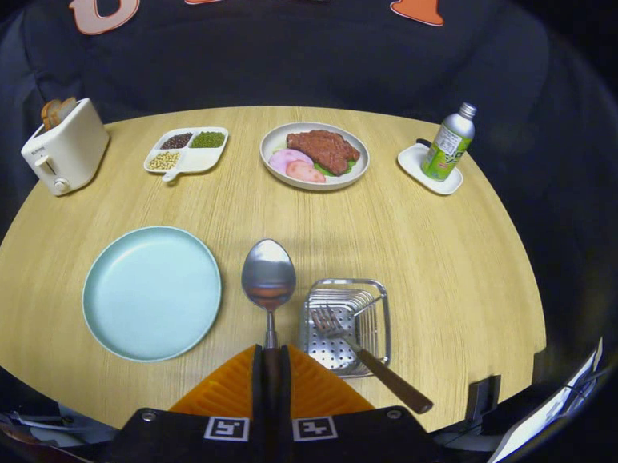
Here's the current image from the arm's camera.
camera range to the round table at (434, 264) ... 0.365 metres
camera depth of the pale blue plate at (151, 293) ... 0.286 metres
range the bottle at (448, 144) to the round table at (434, 264) ... 0.238 metres
the white toaster at (66, 147) distance to camera ... 0.297 metres
est. distance the pale blue plate at (151, 293) to the white toaster at (66, 147) ... 0.364 metres
